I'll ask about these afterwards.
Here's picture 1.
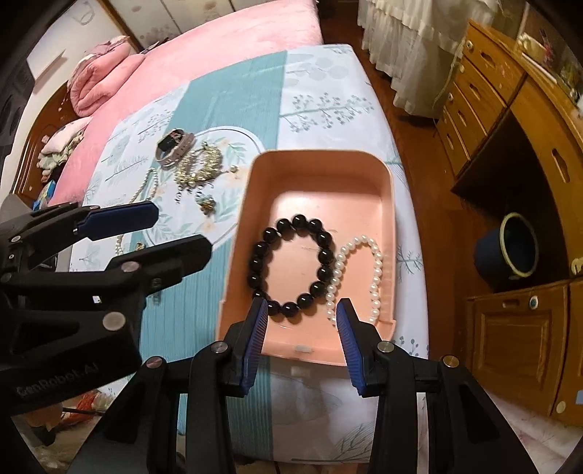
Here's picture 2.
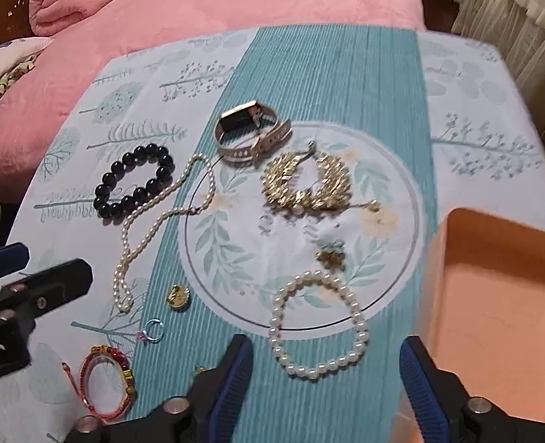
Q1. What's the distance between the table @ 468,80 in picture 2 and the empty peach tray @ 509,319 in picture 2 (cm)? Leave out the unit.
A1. 29.3

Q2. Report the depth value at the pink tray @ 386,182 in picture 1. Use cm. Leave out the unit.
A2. 18.4

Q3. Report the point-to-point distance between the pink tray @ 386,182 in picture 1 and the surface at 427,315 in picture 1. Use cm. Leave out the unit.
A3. 13.1

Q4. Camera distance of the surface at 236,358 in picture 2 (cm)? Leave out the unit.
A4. 10.0

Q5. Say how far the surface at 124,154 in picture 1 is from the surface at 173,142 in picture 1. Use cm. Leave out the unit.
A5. 18.6

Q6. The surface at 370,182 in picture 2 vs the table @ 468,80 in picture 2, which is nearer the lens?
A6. surface at 370,182 in picture 2

